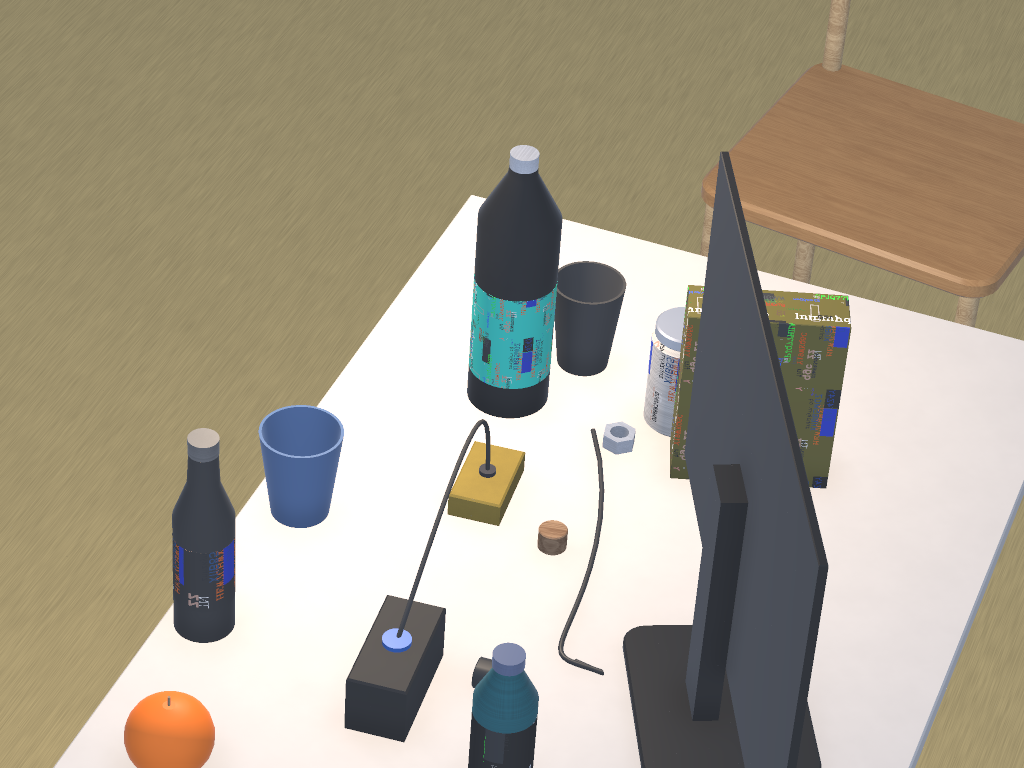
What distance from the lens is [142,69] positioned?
16.999 ft

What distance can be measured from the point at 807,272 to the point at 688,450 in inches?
63.57

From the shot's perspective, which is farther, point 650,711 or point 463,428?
point 463,428

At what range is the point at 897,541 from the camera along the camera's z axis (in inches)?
122.82

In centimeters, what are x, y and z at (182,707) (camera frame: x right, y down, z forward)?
(-30.0, 29.5, 275.6)

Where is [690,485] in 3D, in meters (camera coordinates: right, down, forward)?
(0.181, 0.103, 3.058)

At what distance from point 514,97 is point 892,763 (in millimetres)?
2495

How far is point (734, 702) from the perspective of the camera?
2.797 meters

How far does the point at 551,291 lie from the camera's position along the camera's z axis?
3.169 meters

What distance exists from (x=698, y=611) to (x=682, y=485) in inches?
13.77

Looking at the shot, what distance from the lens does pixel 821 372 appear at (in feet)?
10.131

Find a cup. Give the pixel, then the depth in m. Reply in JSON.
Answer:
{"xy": [300, 462], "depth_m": 3.014}

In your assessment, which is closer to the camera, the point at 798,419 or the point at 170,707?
the point at 170,707

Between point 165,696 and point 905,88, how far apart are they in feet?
6.529

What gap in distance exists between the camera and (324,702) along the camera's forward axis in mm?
2881

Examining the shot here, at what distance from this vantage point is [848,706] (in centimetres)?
291.9

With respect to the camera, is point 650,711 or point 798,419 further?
point 798,419

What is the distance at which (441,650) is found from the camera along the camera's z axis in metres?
2.925
